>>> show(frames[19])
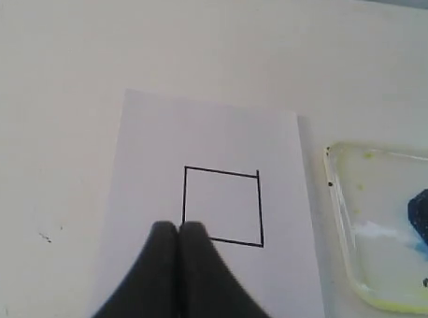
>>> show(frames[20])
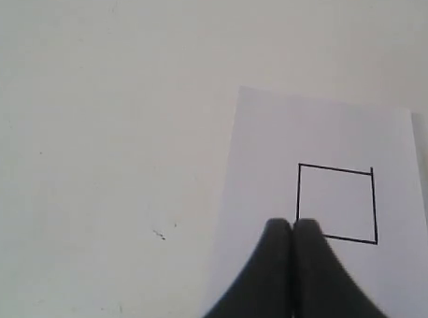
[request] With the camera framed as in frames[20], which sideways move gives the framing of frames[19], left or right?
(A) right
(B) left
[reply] A
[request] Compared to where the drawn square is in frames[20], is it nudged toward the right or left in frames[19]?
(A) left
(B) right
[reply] A
